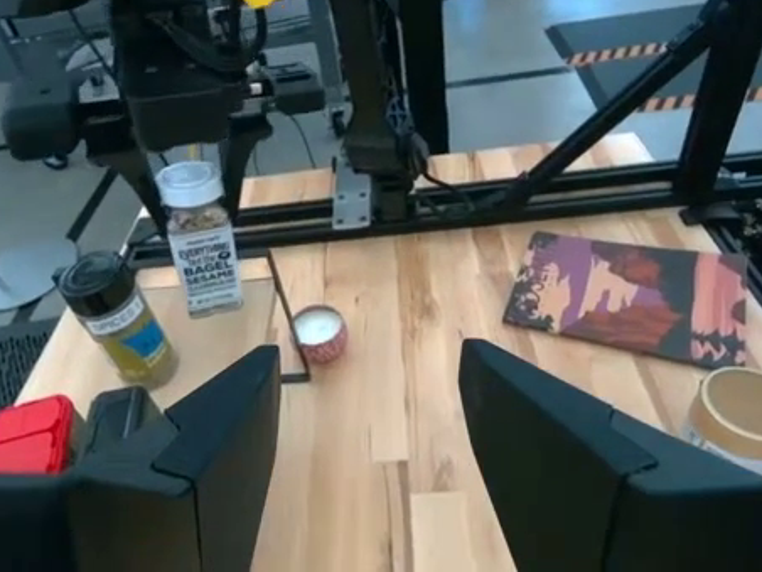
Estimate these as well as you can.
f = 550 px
Is the black-topped jar @ (x=98, y=291) at a distance of less than 50 cm from the tips of the gripper fingers?
yes

